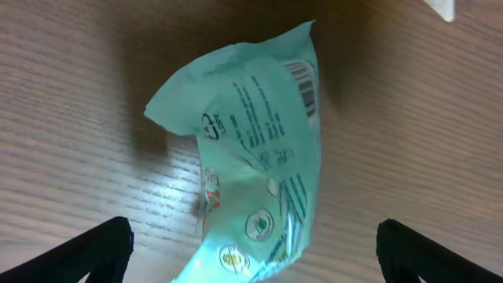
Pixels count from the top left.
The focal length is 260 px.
distance from fingertips to the mint green packet?
=> 4.9 centimeters
